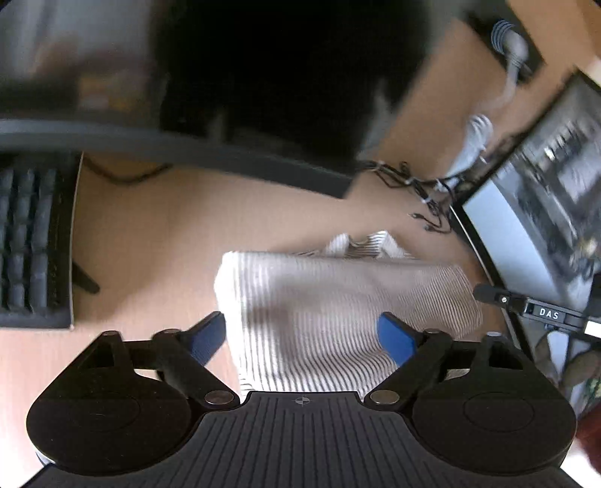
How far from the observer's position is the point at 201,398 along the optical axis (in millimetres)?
57

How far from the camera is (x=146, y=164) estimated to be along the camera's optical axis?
233 millimetres

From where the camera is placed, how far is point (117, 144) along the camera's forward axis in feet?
0.376

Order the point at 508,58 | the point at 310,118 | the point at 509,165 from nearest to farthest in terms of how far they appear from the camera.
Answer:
the point at 310,118 < the point at 508,58 < the point at 509,165

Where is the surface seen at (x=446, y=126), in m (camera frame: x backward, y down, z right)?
(-0.397, -0.200, 0.240)

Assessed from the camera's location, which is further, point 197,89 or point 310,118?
point 310,118

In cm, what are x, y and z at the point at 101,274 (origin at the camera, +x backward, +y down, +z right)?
(-15.9, 2.1, -14.4)

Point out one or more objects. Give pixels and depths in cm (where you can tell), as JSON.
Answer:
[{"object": "wooden desk", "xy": [157, 232], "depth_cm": 20.2}, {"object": "monitor", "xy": [526, 210], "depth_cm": 36.3}, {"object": "folded striped shirt", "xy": [337, 308]}, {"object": "keyboard", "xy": [33, 240]}]

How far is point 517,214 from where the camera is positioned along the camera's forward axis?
35.2 centimetres

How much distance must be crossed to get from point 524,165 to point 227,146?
474 mm

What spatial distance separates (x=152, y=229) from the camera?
0.660 feet

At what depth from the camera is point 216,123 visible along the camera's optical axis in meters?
0.127

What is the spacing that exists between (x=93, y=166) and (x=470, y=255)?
553 millimetres

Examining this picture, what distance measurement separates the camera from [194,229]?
0.221 meters

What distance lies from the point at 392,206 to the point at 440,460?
0.385 meters

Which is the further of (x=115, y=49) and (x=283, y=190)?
(x=283, y=190)

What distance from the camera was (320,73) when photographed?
11.9cm

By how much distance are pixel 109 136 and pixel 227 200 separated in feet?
0.490
